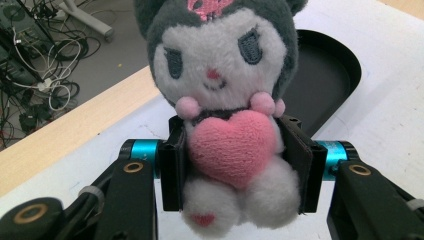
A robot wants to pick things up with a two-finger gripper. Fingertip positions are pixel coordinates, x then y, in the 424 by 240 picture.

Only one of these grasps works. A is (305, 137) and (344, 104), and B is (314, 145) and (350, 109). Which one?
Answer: A

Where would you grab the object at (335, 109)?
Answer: [[320, 112], [335, 123]]

